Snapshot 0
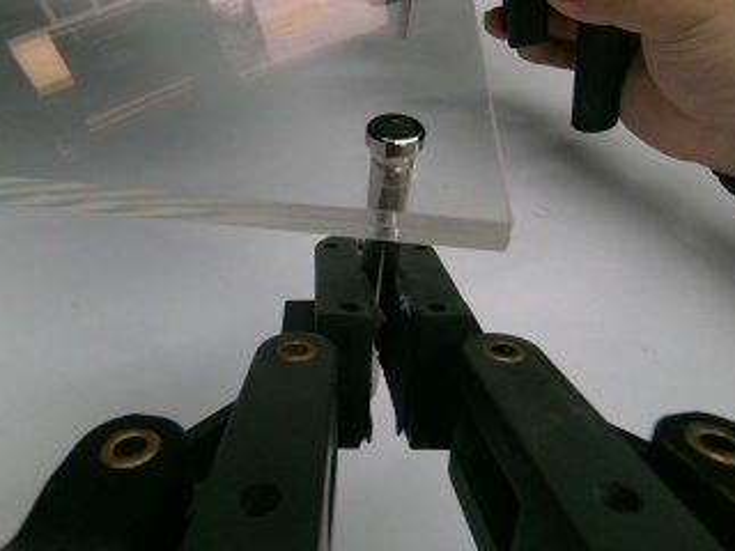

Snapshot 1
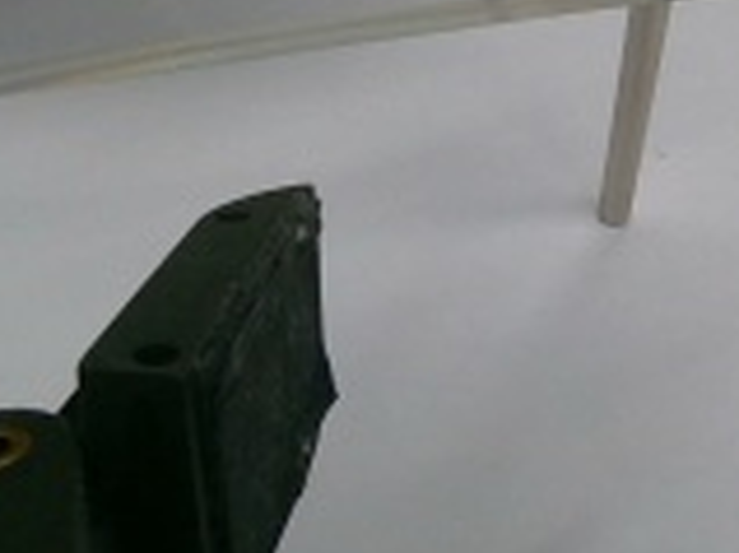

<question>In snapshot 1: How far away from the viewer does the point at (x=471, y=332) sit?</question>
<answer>0.164 m.</answer>
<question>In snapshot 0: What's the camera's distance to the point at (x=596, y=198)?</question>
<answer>The depth is 0.281 m.</answer>
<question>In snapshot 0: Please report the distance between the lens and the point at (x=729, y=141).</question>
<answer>Looks like 0.238 m.</answer>
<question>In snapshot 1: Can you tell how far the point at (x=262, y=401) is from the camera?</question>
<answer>Estimated at 0.084 m.</answer>
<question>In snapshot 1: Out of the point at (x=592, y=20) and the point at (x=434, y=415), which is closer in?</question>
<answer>The point at (x=434, y=415), it seems.</answer>
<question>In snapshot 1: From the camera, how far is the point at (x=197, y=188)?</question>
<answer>It's roughly 0.179 m from the lens.</answer>
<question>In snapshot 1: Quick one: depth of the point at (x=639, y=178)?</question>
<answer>Approximately 0.189 m.</answer>
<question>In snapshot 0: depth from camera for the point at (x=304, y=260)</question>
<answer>Depth: 0.188 m.</answer>
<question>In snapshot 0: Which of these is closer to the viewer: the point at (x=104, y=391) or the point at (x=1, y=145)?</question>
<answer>Pretty sure it's the point at (x=104, y=391).</answer>
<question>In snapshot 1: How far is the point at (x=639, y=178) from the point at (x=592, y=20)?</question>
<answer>My estimate is 0.047 m.</answer>
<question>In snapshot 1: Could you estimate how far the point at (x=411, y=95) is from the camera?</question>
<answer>It's about 0.197 m away.</answer>
